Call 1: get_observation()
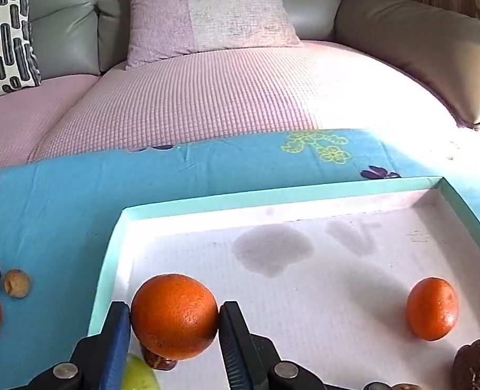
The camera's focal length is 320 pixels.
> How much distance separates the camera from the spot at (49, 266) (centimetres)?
23.0
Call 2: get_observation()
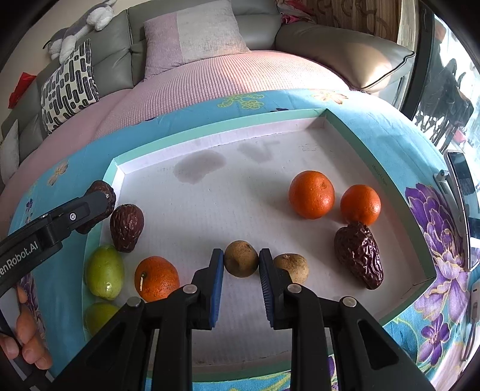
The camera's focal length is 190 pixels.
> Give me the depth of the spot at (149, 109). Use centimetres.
33.7
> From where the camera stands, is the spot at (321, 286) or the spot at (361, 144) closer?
spot at (321, 286)
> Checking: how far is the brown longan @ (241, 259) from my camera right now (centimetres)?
11.4
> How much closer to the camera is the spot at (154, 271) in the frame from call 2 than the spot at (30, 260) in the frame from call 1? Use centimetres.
12.3
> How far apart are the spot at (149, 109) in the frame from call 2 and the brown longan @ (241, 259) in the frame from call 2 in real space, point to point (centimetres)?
39.3
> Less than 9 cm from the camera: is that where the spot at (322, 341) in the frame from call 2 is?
yes
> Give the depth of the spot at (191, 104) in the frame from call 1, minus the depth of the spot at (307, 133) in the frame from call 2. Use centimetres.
24.0
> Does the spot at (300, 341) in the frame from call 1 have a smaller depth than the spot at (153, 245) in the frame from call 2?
no
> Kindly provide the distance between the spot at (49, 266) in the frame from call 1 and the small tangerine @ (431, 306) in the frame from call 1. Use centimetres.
28.8
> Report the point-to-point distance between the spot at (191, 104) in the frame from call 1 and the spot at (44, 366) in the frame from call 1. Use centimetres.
38.9
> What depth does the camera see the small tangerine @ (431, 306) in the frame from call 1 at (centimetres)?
16.1
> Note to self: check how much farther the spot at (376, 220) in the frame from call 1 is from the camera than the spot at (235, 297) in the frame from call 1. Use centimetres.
5.4
